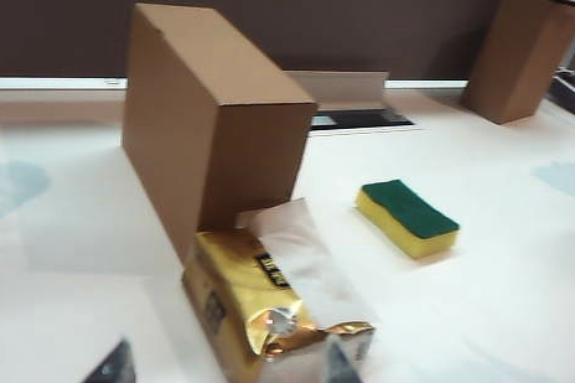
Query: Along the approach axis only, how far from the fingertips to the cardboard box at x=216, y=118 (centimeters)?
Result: approx. 31.5 cm
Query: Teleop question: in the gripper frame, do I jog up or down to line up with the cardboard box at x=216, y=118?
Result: down
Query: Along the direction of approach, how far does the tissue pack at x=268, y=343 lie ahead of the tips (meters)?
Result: approx. 0.202 m
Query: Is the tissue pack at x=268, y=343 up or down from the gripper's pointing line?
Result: down
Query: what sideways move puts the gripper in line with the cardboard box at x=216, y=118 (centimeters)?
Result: left by 4.5 cm
